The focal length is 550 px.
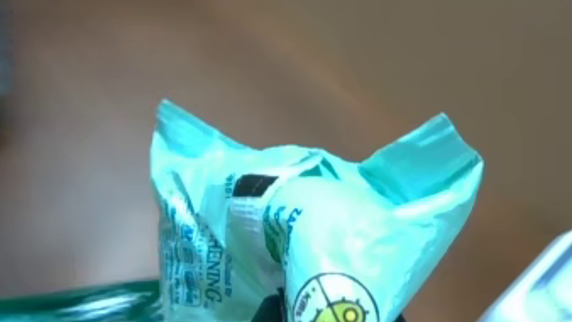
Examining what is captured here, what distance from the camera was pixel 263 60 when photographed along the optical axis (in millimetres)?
651

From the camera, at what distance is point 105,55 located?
59.7cm

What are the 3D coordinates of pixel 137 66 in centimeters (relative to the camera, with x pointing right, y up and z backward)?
(-15.6, 10.1, -59.5)

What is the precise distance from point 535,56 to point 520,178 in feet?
0.394

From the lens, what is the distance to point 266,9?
2.288 feet

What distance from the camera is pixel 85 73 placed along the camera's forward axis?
56.9cm

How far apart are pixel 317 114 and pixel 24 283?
1.053 ft

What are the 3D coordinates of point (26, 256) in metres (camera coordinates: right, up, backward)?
(-0.186, -0.068, -0.418)

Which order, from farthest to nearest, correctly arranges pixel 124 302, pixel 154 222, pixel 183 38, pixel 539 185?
1. pixel 183 38
2. pixel 539 185
3. pixel 154 222
4. pixel 124 302

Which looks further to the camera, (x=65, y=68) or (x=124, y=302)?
(x=65, y=68)

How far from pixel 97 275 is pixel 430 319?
10.22 inches

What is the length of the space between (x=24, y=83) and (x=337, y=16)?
32.6 centimetres

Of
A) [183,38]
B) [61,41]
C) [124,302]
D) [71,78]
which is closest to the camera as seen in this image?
[124,302]

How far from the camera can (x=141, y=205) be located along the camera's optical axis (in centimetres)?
46.9

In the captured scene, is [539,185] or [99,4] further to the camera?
[99,4]

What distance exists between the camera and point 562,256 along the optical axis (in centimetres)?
40.9

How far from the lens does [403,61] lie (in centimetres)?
56.0

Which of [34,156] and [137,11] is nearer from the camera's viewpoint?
[34,156]

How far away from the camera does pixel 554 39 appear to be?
1.403 feet

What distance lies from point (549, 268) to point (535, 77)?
161 millimetres

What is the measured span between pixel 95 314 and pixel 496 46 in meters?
0.382

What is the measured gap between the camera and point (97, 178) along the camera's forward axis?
18.90 inches

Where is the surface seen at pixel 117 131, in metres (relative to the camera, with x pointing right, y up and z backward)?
(-0.155, 0.028, -0.523)
